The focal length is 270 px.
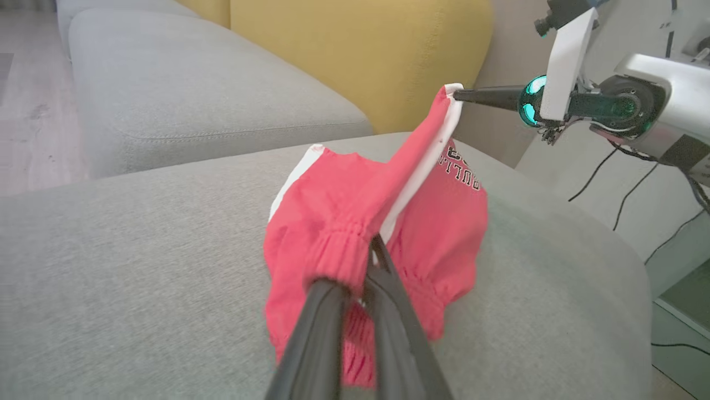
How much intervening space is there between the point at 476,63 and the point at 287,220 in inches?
30.99

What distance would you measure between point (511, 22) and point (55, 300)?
3.338ft

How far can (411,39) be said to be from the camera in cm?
62.6

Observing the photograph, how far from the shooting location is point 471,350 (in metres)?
0.199

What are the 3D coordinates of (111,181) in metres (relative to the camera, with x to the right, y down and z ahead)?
(-0.229, -0.029, 0.247)

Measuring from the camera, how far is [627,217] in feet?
2.762

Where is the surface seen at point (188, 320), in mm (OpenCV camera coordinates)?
(-100, 65, 160)

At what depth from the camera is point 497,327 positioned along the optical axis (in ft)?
0.727

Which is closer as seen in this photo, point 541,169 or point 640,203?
point 640,203

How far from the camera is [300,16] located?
873mm

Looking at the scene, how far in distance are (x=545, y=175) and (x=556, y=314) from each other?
920mm

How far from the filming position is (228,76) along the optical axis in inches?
22.37

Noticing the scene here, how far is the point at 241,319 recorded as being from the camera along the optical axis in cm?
16.9

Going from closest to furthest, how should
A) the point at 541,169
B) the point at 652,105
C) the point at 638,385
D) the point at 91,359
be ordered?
the point at 91,359 < the point at 652,105 < the point at 638,385 < the point at 541,169

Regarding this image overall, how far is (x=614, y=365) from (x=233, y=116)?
1.987 ft

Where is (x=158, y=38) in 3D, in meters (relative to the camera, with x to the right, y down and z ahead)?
(-0.521, -0.463, 0.690)

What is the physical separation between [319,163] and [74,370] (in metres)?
0.260

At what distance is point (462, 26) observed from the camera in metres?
0.628

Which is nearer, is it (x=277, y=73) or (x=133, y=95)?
(x=133, y=95)

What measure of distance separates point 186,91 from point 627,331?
72.0 cm

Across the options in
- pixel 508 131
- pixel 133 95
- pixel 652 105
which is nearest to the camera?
pixel 652 105

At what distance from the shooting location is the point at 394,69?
671 mm

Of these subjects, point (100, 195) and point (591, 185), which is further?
point (591, 185)
